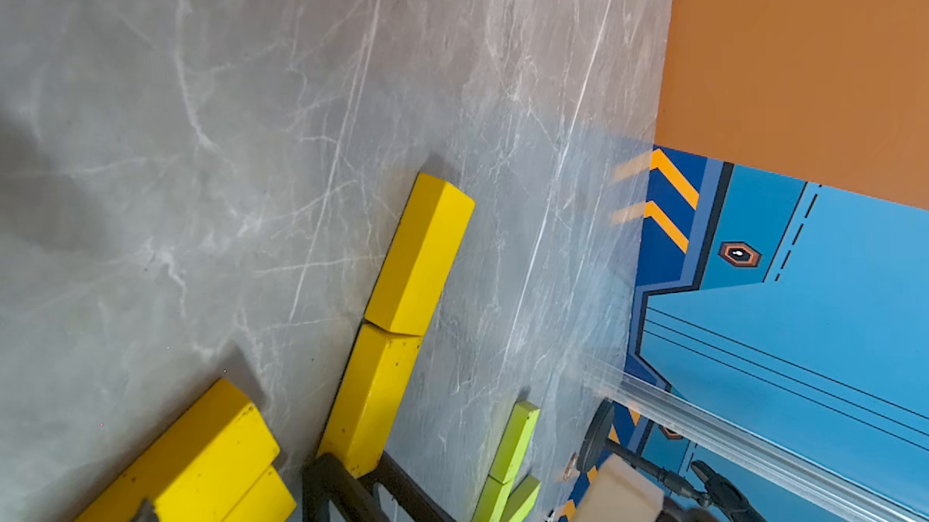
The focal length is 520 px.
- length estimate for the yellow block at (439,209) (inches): 2.3
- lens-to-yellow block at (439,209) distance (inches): 8.2
